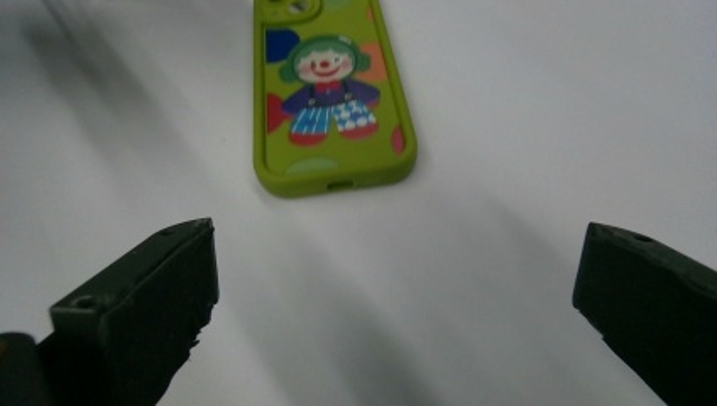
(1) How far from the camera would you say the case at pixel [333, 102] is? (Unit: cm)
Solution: Looks like 18.2 centimetres.
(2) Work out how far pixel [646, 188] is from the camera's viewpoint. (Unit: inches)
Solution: 6.3 inches from the camera.
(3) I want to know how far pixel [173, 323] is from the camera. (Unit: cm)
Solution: 6.9 centimetres, roughly.
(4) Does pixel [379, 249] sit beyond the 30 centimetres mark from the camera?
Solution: no
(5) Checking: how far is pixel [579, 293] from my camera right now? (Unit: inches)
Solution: Close to 3.5 inches.
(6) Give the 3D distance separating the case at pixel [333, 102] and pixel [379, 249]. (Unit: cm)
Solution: It's about 7.7 centimetres.
